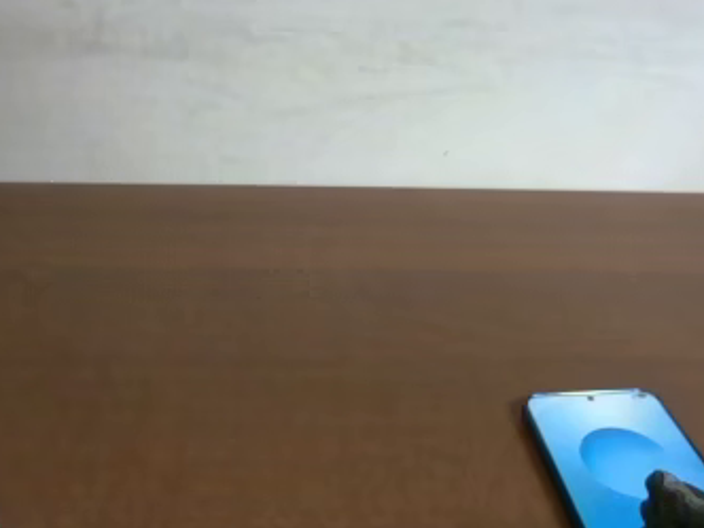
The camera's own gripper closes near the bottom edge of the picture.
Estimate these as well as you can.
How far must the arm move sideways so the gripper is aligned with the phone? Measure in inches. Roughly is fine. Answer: 6 inches right
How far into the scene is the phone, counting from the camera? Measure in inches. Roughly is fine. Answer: 14 inches
